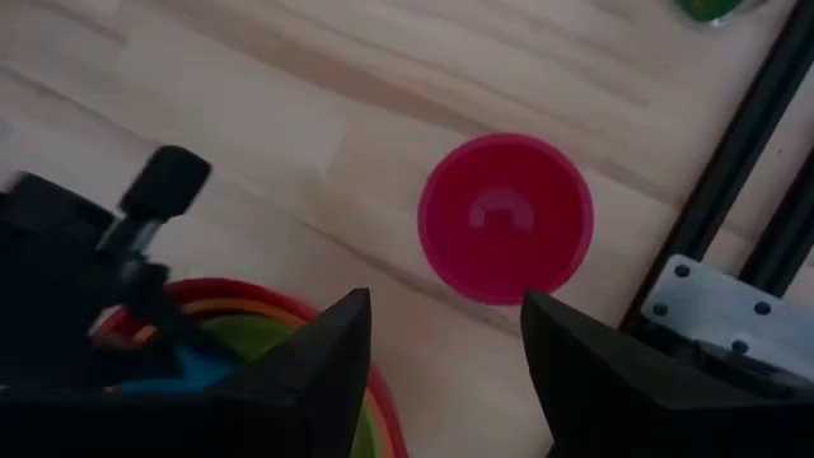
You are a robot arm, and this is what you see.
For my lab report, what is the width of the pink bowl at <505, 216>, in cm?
11.7 cm

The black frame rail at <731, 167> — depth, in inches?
11.0 in

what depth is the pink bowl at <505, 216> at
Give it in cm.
31.0 cm

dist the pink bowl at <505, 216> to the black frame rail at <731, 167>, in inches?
6.1 in

